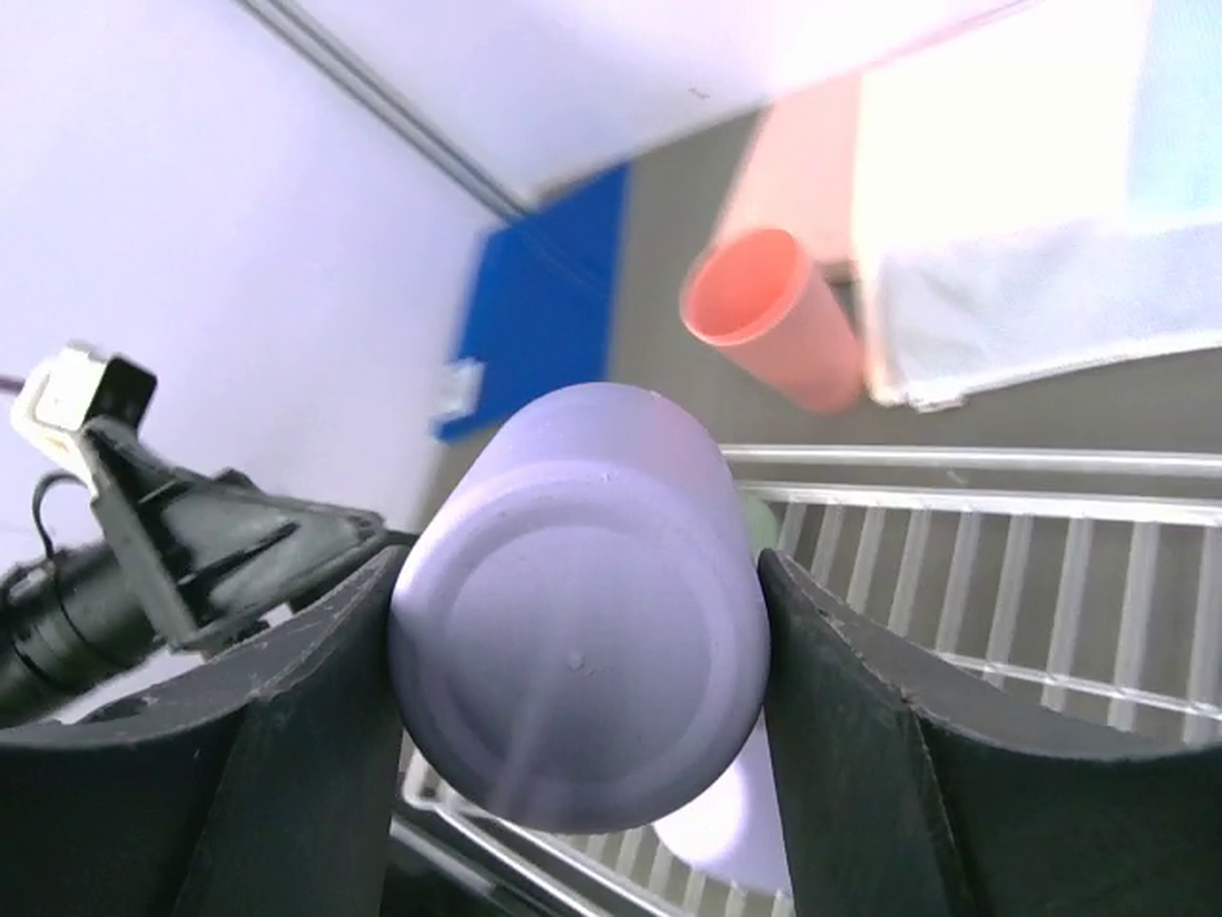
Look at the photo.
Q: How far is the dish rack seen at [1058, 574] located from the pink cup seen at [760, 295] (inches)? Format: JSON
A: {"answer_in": 9.9}
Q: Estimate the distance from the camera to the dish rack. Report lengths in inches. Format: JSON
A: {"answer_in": 15.7}
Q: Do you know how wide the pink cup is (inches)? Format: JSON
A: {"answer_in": 2.9}
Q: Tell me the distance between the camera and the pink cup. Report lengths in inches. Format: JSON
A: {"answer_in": 20.3}
